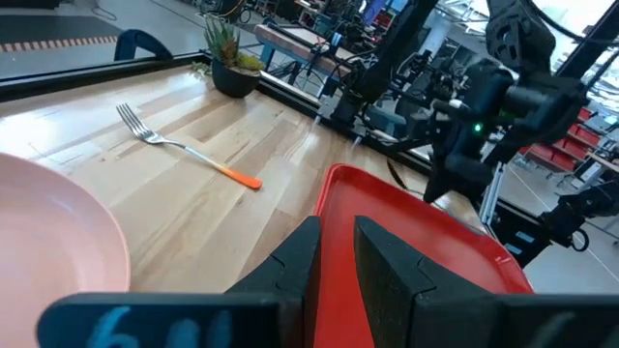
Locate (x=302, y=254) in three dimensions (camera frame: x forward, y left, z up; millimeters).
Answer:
(74, 2, -18)

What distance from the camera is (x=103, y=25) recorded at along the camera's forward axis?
3.121m

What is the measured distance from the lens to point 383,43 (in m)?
0.655

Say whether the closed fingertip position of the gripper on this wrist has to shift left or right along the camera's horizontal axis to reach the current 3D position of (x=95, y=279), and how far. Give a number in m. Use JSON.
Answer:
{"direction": "left", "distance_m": 0.172}

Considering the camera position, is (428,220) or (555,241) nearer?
(428,220)

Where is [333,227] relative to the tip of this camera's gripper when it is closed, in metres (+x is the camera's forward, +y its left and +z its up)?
(0.307, -0.018, -0.048)

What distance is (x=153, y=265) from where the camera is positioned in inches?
10.32

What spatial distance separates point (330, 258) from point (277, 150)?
0.783 ft

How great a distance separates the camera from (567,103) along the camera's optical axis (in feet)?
1.150

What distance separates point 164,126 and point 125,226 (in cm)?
20.8

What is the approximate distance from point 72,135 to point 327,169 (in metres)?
0.367

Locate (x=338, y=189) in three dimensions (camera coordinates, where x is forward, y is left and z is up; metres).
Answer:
(0.510, -0.043, -0.021)

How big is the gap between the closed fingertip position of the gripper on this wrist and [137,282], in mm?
209

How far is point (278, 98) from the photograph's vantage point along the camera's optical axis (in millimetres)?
756

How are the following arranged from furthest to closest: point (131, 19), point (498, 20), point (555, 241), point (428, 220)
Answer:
point (131, 19), point (555, 241), point (428, 220), point (498, 20)

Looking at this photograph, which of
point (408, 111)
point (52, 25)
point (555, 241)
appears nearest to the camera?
point (555, 241)

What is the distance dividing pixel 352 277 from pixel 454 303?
322 millimetres

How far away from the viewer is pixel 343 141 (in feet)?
2.369

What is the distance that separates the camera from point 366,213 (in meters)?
0.485

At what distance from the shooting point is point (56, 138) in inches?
13.15

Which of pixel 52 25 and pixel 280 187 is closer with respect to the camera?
pixel 280 187

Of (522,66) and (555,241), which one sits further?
(555,241)

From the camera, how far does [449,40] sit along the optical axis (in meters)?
3.220

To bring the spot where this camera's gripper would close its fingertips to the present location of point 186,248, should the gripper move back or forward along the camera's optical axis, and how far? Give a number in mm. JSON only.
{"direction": "forward", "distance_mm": 181}

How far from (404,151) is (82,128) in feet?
2.153

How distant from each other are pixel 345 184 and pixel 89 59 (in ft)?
9.185

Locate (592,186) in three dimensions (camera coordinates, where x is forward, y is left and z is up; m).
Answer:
(0.670, -0.607, -0.020)
